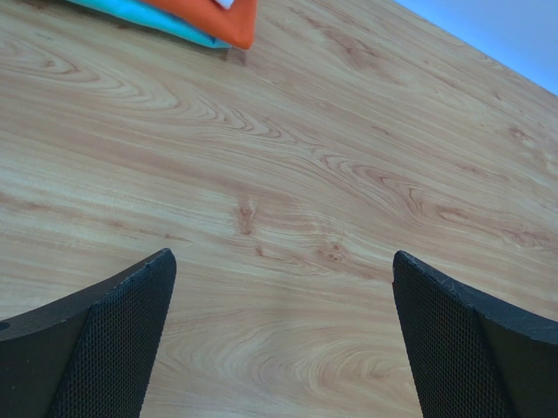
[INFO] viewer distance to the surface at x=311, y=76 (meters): 0.431
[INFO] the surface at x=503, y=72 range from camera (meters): 0.640
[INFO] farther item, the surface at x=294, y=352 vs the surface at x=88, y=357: surface at x=294, y=352
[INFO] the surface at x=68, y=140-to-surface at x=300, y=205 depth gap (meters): 0.068
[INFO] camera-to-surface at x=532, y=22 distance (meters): 0.599
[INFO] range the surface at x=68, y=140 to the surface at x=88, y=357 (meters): 0.252
